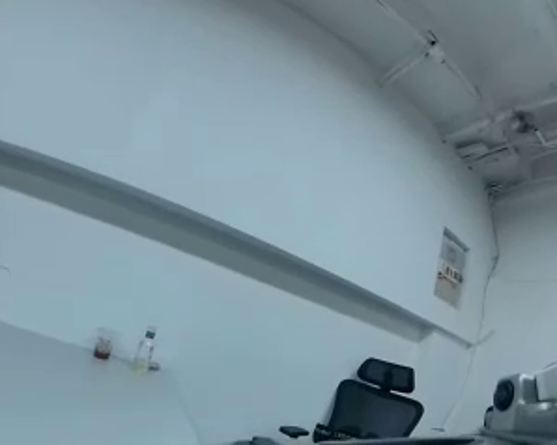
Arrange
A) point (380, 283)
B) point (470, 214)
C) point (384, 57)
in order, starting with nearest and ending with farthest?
point (380, 283) → point (384, 57) → point (470, 214)

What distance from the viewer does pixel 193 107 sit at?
135.5 cm

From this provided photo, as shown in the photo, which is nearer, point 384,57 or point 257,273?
point 257,273

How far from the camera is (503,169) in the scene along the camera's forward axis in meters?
2.49

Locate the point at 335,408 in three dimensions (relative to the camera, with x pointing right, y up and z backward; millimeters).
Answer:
(375, -1110, -1461)

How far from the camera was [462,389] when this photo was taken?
2.03m

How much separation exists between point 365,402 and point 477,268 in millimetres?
1766

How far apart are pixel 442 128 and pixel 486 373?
219.0 centimetres

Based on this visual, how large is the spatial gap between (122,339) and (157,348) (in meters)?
0.17

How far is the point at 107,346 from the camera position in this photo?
96.1cm

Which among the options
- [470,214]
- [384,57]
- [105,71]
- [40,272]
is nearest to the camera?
[40,272]

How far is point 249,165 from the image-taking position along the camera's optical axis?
1.42 meters

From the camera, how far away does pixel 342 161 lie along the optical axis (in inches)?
68.27

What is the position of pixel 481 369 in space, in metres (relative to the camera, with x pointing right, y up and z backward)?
(1.872, -1.195, -2.033)

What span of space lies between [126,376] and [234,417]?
0.70m

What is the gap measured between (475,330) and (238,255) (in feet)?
7.61

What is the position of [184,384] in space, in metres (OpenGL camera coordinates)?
(-0.456, -0.765, -1.156)

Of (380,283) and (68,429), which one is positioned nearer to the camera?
(68,429)

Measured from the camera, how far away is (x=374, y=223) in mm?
1759

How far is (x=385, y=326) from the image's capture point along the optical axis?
1.85 metres

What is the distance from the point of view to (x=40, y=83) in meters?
1.04

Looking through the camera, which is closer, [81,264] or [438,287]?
[81,264]

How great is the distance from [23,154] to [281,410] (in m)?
1.86
